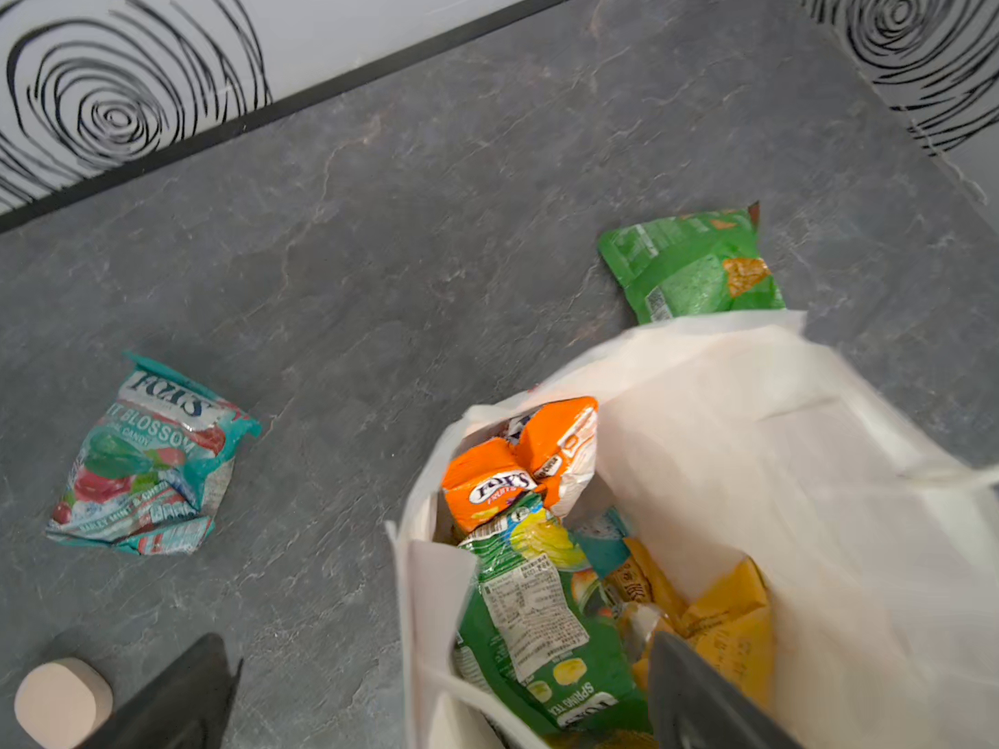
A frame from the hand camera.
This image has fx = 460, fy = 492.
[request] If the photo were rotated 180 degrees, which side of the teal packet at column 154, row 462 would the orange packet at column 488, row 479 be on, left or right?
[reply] left
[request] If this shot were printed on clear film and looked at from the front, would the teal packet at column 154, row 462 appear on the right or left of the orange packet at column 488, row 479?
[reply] left
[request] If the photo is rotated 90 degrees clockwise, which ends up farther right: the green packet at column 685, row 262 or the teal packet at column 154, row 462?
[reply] the green packet
